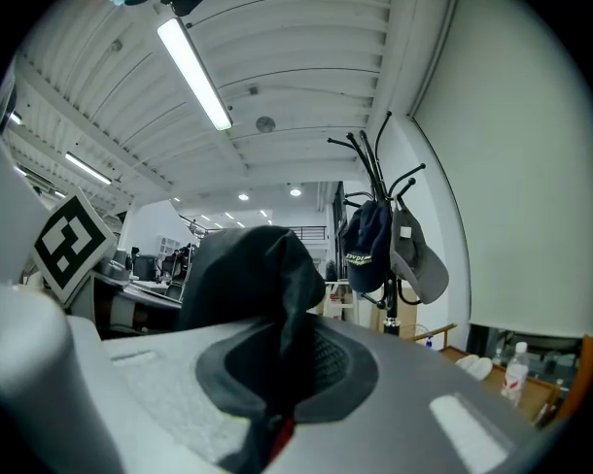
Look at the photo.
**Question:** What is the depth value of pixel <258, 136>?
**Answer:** Roughly 174 centimetres from the viewpoint.

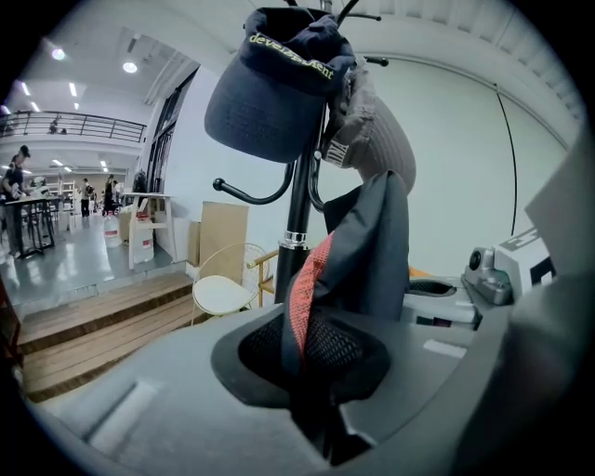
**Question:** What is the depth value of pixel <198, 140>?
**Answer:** Roughly 125 centimetres from the viewpoint.

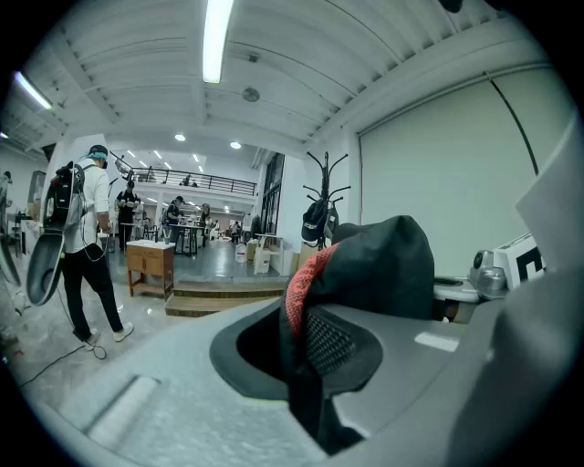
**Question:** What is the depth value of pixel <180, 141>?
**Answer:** Roughly 314 centimetres from the viewpoint.

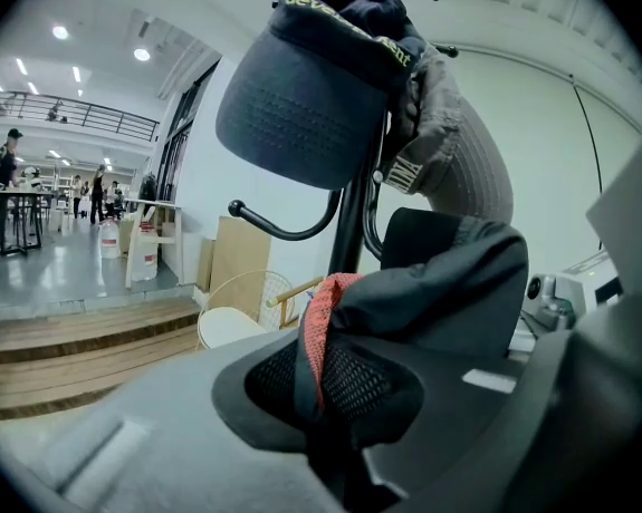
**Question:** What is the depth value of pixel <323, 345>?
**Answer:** Roughly 9 centimetres from the viewpoint.

